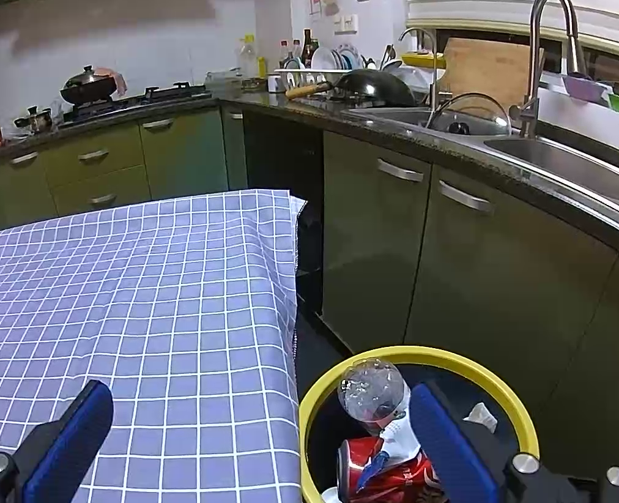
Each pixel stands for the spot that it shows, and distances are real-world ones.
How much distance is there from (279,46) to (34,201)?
1514mm

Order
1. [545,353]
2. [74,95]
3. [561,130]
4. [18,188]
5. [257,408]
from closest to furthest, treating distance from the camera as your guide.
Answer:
[257,408], [545,353], [561,130], [18,188], [74,95]

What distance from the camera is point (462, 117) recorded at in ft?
3.543

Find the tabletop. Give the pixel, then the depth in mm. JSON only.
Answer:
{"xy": [81, 310], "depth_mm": 365}

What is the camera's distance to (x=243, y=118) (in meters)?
1.471

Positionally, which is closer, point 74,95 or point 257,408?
point 257,408

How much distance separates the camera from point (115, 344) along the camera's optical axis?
0.321 meters

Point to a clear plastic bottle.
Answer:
[372, 387]

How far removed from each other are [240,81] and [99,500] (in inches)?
89.25

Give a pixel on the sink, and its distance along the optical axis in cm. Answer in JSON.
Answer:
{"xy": [570, 169], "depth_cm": 70.3}

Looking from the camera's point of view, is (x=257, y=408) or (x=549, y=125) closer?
(x=257, y=408)

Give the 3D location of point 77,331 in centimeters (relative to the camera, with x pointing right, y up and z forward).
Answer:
(-24.1, -8.1, 33.2)

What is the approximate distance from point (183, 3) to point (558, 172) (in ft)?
6.900

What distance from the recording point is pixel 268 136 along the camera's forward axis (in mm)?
1332

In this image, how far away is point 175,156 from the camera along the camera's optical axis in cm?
166.7

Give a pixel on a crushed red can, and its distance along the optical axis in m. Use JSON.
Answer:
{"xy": [389, 476], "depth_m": 0.264}

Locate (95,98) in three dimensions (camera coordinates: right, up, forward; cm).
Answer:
(-103.3, 79.2, 154.5)

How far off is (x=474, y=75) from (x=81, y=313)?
1260 millimetres

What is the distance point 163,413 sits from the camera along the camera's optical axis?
255 mm

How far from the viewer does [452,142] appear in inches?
28.13

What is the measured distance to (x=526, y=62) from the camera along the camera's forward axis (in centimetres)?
90.5

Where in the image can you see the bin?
(393, 356)
